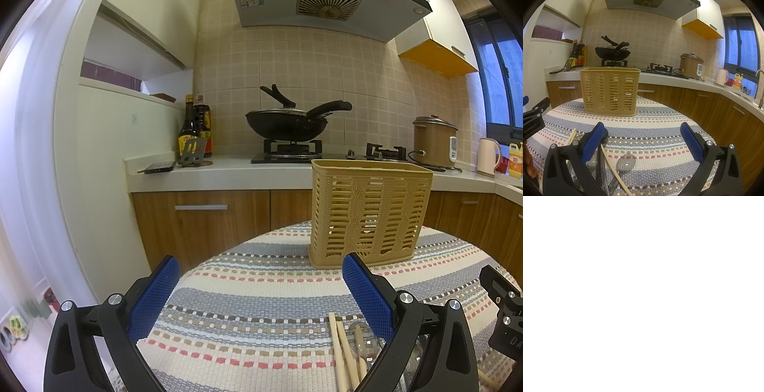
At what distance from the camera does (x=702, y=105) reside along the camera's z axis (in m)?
0.671

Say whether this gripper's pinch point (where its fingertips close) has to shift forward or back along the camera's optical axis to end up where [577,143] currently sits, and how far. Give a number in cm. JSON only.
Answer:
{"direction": "back", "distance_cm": 7.3}

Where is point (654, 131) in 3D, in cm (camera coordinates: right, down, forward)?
(3.1, 9.2, 24.5)

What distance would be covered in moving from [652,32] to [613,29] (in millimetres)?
452

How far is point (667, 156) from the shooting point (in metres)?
0.169

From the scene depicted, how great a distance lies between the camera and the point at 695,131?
9.79 inches

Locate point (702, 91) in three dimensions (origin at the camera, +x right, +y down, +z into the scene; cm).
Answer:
(46.4, -4.9, 61.4)

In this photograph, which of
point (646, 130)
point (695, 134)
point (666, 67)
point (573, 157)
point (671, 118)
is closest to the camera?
point (573, 157)

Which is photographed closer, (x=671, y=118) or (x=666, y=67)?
(x=671, y=118)

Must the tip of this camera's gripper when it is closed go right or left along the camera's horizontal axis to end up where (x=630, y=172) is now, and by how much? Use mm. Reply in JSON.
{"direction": "left", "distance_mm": 25}

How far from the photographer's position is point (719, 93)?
64.4 cm

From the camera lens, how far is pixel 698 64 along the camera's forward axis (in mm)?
745

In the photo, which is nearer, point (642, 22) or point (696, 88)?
point (696, 88)

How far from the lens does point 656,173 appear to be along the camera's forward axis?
0.130 m

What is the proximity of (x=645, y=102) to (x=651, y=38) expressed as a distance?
88.3 cm

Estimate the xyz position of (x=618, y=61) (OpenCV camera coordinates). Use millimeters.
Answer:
(-207, -305, 724)

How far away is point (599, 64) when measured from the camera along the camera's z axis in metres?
0.929

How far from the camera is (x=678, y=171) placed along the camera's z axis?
0.438 ft

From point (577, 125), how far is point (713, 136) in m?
1.090

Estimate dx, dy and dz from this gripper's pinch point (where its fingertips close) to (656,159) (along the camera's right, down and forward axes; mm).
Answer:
(27, 92, 34)

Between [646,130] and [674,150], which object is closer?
[674,150]

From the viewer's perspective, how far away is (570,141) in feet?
0.506

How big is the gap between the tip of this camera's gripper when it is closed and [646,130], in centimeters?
12.8

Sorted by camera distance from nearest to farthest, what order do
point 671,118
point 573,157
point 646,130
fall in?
point 573,157 < point 646,130 < point 671,118

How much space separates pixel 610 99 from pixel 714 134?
0.998 metres

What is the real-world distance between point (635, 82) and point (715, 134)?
0.952 meters

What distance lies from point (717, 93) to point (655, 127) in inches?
29.63
